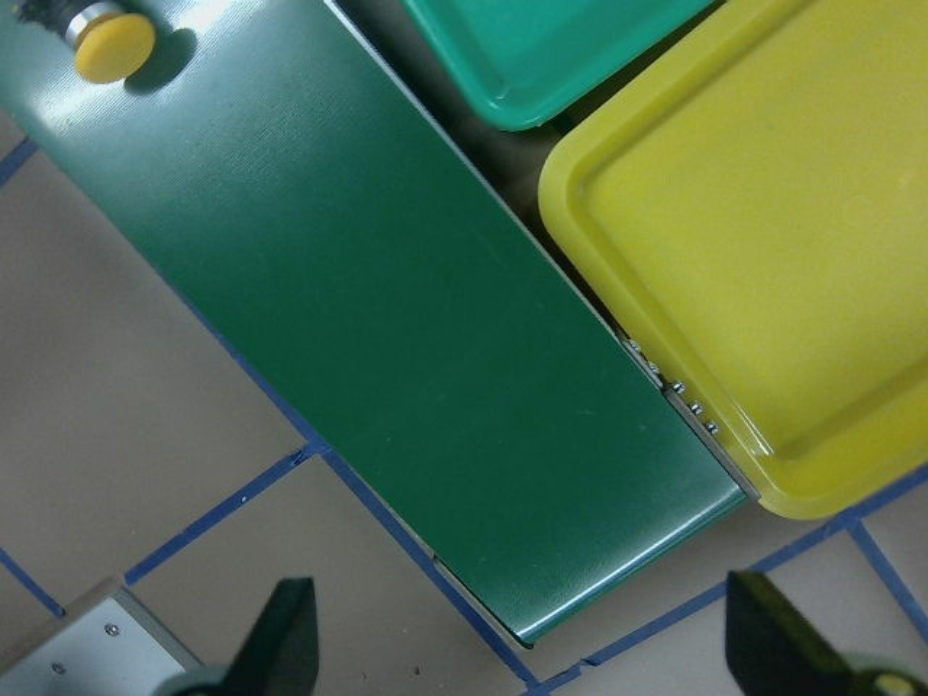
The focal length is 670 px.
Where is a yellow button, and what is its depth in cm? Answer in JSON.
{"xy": [118, 44], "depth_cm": 29.2}
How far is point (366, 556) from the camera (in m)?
0.452
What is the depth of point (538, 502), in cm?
35.3
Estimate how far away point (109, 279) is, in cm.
41.1
